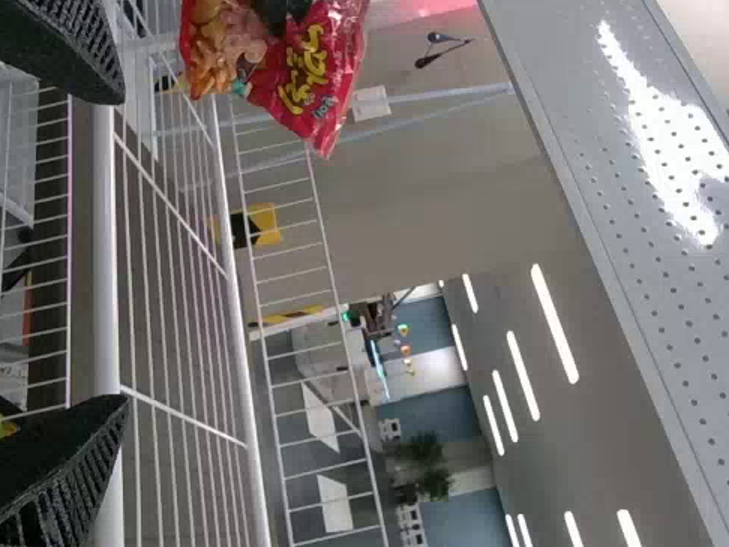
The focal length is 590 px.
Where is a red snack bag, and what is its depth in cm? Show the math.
Location: (303, 81)
Endpoints: (268, 54), (354, 80)
Apparent size = sqrt((354 - 268)^2 + (80 - 54)^2) = 90 px
True size ≈ 9.4 cm
Depth = focal length * true size / apparent size = 590 * 9.4 / 90 = 61.6 cm
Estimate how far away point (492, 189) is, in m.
1.875
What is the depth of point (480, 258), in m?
2.329
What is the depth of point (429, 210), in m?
1.907
